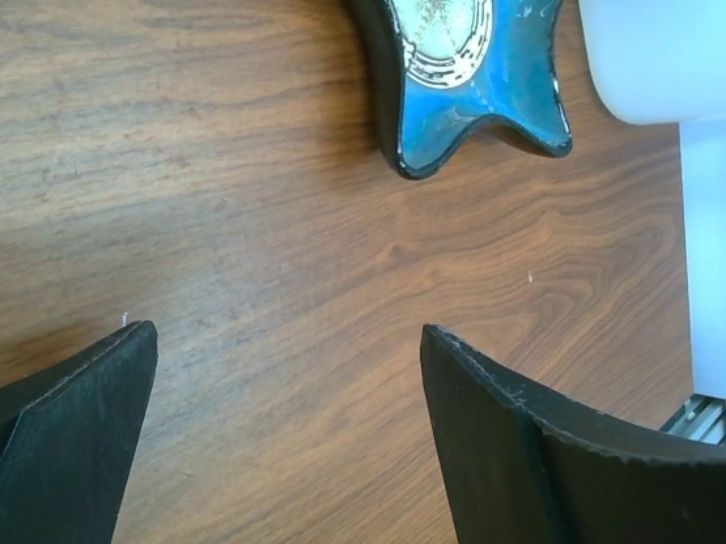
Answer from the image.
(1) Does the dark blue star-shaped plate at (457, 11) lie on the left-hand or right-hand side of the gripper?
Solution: Right.
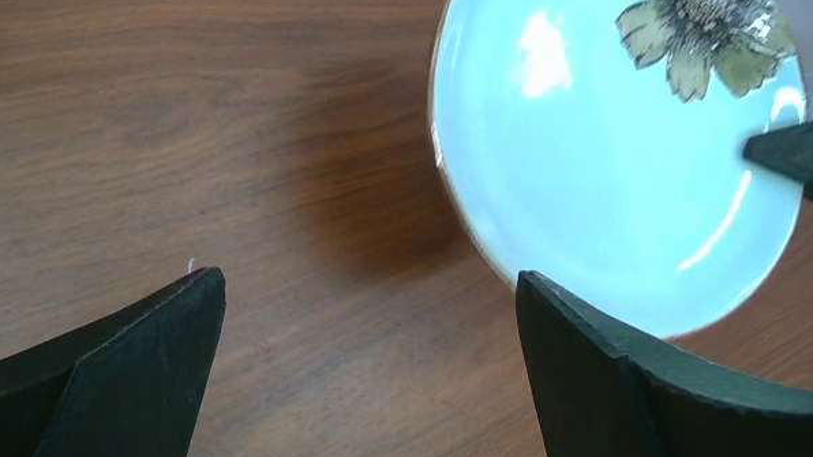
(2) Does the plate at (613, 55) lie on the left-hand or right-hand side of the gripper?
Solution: Right.
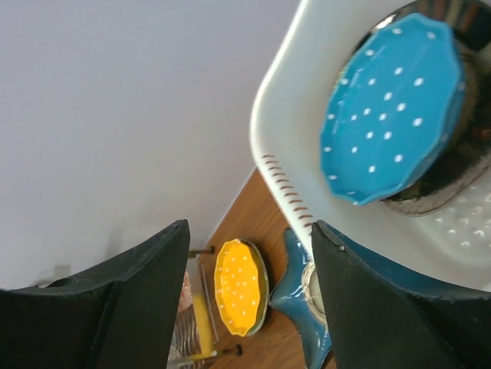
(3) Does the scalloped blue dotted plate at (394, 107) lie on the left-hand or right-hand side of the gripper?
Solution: Right.
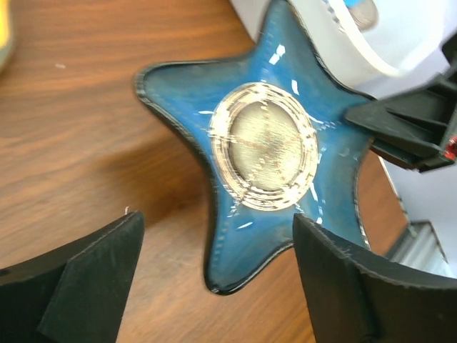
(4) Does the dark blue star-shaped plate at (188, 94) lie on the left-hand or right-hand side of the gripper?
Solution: Left.
